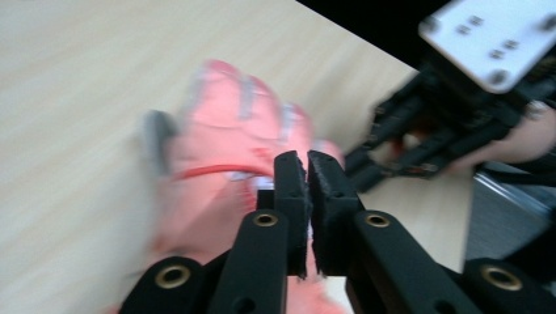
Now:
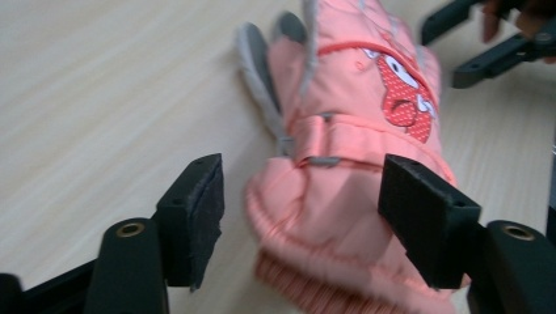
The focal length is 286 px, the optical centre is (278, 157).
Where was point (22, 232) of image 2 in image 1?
out of view
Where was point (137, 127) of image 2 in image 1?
[7, 225]
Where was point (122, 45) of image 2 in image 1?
[12, 123]
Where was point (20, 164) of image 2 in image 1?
out of view
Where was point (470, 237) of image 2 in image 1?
on the gripper
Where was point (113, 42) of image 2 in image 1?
[1, 120]
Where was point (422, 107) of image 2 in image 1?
moved
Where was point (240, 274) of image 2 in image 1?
out of view
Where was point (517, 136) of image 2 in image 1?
[434, 211]
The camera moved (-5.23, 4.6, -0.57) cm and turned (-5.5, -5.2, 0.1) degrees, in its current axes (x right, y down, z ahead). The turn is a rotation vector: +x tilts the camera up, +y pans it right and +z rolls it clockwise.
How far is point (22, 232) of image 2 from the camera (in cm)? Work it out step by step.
In image 1: out of view, so can't triangulate
Estimated depth ~ 15.9 cm
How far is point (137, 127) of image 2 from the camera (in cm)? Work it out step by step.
In image 1: (7, 225)
Lens distortion: small
Without the rotation = (7, 225) rotated by (5.5, 5.2, -0.1) degrees = (57, 193)
Disparity in x = 57 - 137 = -80 px
Pixels from centre = 57 - 278 = -221 px
Depth = (focal length * move right - pixels from centre * move ahead) / disparity = (286 * (-5.23) - (-221) * (-0.57)) / (-80) = (-1495.78 - 125.97) / (-80) = -1621.75 / (-80) = 20.3 cm
